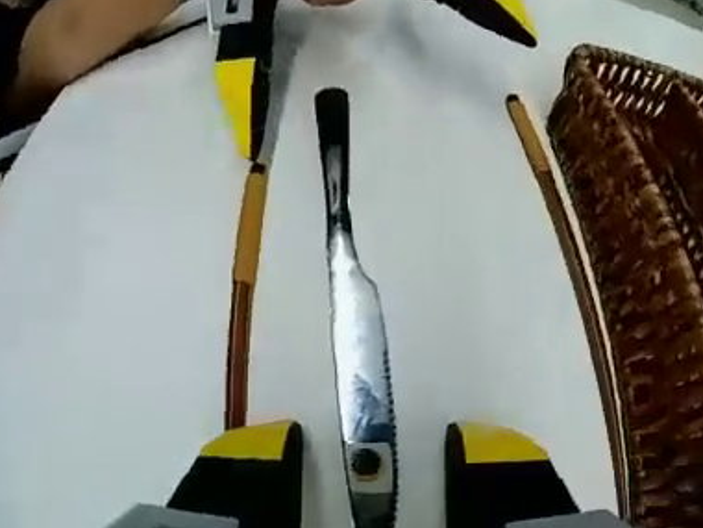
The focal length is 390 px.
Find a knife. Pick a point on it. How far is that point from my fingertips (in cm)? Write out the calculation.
Where the fingertips would meet: pixel (400, 410), depth ≈ 12.8 cm
Knife: pixel (357, 319), depth ≈ 14.6 cm
Ahead = object depth − fingertip depth = 14.6 − 12.8 = 1.8 cm
Right of the fingertips ≈ -1.5 cm
Down from the fingertips ≈ -3.0 cm
Distance = √(ahead² + right² + down²) = √(1.8² + (-1.5)² + (-3.0)²) = 3.8 cm
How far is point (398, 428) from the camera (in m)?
0.124
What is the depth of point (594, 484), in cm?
10.9
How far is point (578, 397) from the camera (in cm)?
12.8
